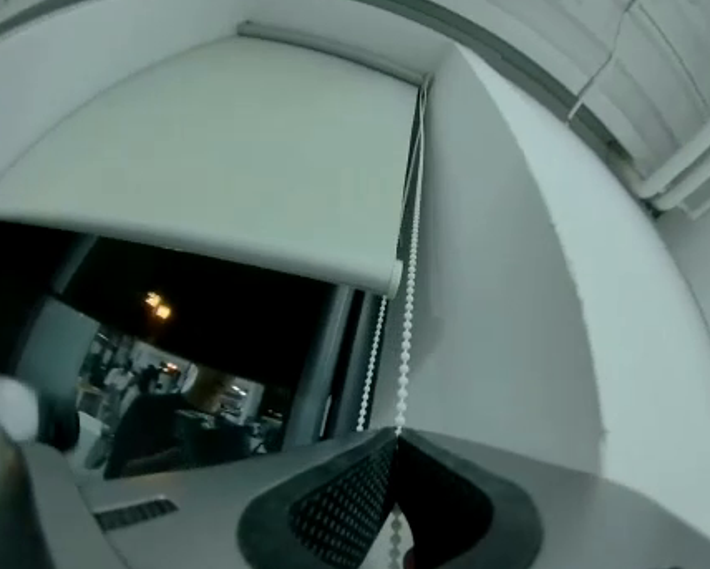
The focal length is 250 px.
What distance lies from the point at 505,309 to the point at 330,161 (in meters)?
0.421

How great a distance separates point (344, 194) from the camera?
399 millimetres

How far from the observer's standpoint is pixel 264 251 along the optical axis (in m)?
0.318

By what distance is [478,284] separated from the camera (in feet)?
0.449

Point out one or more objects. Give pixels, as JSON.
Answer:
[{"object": "bead chain", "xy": [405, 347]}]

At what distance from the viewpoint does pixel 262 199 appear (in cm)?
35.5

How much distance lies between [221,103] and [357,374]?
1.951 ft

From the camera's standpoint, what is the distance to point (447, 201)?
238mm

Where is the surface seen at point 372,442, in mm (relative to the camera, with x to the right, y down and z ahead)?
(5, 60, 85)

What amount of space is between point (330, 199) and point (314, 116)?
0.268 m

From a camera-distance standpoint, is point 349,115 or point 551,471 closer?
point 551,471

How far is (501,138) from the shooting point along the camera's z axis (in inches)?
6.20

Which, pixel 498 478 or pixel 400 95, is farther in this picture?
pixel 400 95

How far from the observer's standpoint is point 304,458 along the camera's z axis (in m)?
0.069

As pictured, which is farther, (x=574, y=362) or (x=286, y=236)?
(x=286, y=236)

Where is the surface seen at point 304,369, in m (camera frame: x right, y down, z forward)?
(-0.065, 0.105, 0.303)

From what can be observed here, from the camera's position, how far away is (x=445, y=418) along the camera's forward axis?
124 millimetres

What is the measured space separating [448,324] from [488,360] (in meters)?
0.053
